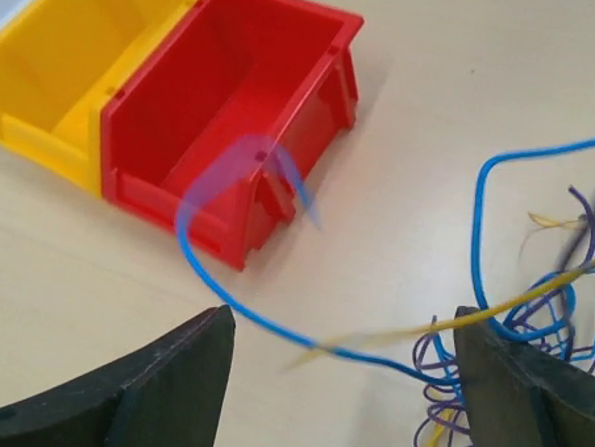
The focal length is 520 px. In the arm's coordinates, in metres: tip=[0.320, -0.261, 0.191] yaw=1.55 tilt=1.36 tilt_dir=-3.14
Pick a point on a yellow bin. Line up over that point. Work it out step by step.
Yellow bin: pixel (57, 63)
Where the gripper would land: (394, 419)
Gap right in the picture ≈ -0.253 m
Gap up in the picture ≈ 0.268 m
Picture right, in the arm's axes = (cos(yaw), sin(yaw)) = (cos(1.55), sin(1.55)) = (0.021, 1.000)
Picture up, in the arm's axes = (-sin(yaw), cos(yaw)) = (-1.000, 0.021)
Move = gap right × picture right + gap up × picture up = -0.253 × (0.021, 1.000) + 0.268 × (-1.000, 0.021) = (-0.273, -0.247) m
Goal = tip + move = (0.320, -0.261) + (-0.273, -0.247) = (0.047, -0.508) m
Distance to move = √((-0.273)² + (-0.247)²) = 0.368 m
Lined up to begin with (within 0.02 m)? 0.368 ≥ 0.02, so no
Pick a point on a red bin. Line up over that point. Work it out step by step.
Red bin: pixel (256, 61)
Where the gripper would land: (394, 419)
Gap right in the picture ≈ -0.101 m
Gap up in the picture ≈ 0.279 m
Picture right, in the arm's axes = (cos(yaw), sin(yaw)) = (cos(1.55), sin(1.55)) = (0.021, 1.000)
Picture up, in the arm's axes = (-sin(yaw), cos(yaw)) = (-1.000, 0.021)
Move = gap right × picture right + gap up × picture up = -0.101 × (0.021, 1.000) + 0.279 × (-1.000, 0.021) = (-0.281, -0.095) m
Goal = tip + move = (0.320, -0.261) + (-0.281, -0.095) = (0.039, -0.356) m
Distance to move = √((-0.281)² + (-0.095)²) = 0.297 m
Lined up to begin with (within 0.02 m)? 0.297 ≥ 0.02, so no
